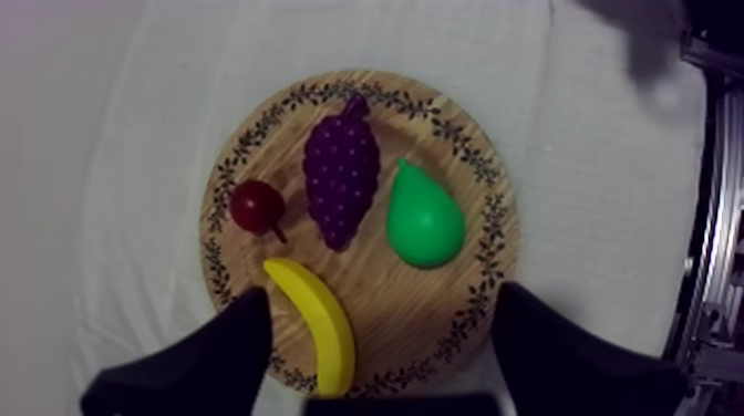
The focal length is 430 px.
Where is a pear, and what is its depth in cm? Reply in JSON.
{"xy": [424, 214], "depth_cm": 33.3}
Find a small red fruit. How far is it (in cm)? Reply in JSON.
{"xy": [257, 201], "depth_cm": 39.9}
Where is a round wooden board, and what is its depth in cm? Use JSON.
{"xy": [420, 311], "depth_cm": 38.6}
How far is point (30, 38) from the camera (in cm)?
37.1
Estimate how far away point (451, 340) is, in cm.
36.8
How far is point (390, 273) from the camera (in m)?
0.40
